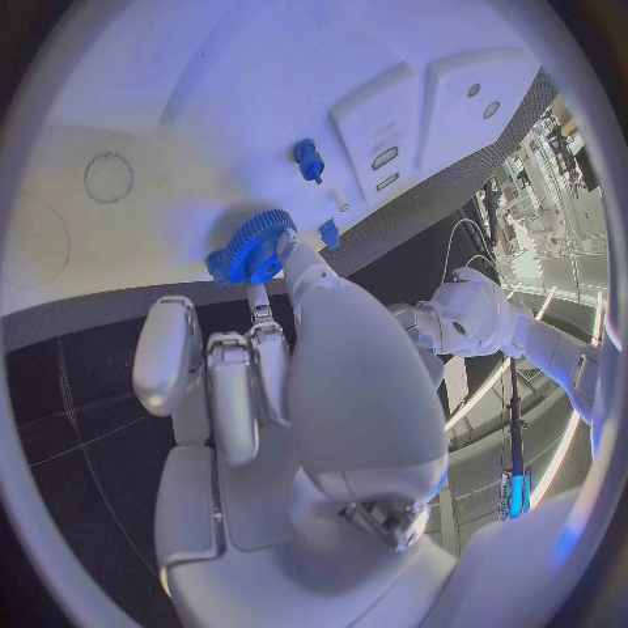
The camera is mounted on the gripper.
Q1. Any idea how far the small blue peg at pixel [309, 160] is from pixel [244, 172] (inches)? Leave out the unit.
A1. 1.5

Q2. Work out how far pixel [364, 123] is from pixel [391, 153]. [inches] Leave out the unit.
A2. 1.8

Q3. Give me the direct distance from pixel [296, 216] to pixel [385, 240]. [inches] Leave out the unit.
A3. 12.6

Q4. Looking at this photo, would you say the small blue peg at pixel [309, 160] is nearer to the camera than pixel [385, 240]?
A4. Yes

Q5. Depth check: which is nearer the camera, pixel [448, 365] or pixel [391, 153]?
A5. pixel [391, 153]

